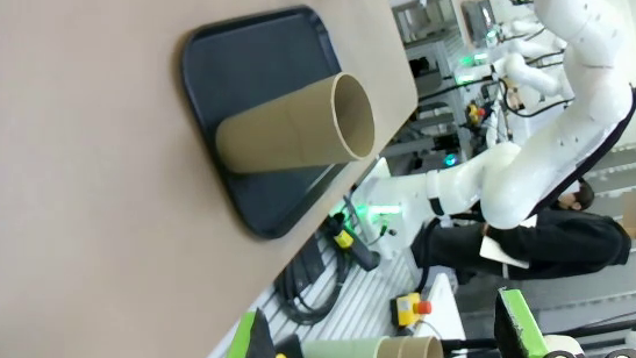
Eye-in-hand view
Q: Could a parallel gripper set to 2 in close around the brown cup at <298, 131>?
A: No.
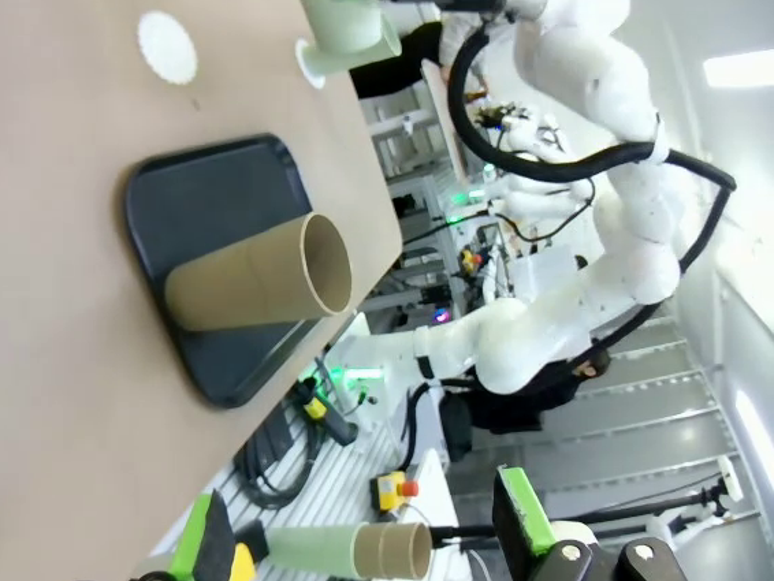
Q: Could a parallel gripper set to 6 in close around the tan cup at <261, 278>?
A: Yes.
